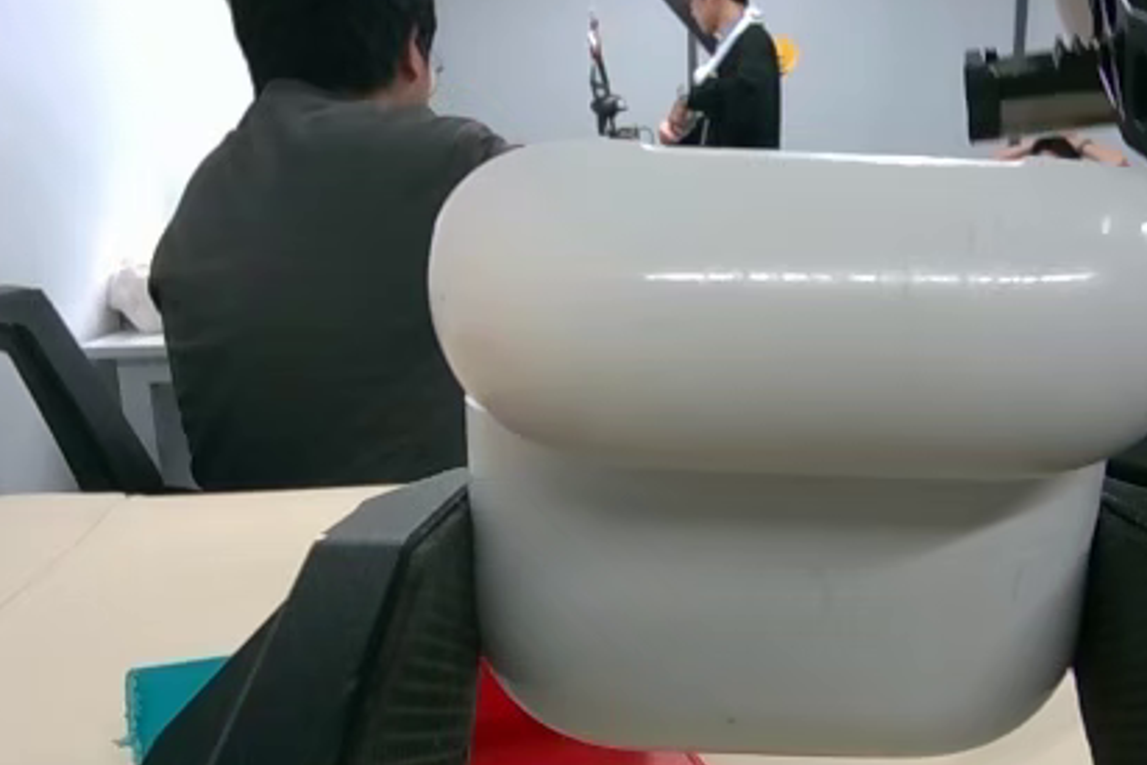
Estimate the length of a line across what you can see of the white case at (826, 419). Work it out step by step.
Actual span ≈ 4.8 cm
Edges: (811, 754), (839, 157)
Span in the image = √((839 - 811)² + (754 - 157)²) = 598 px
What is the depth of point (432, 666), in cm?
7.9
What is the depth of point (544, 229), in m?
0.07
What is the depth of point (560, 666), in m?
0.09
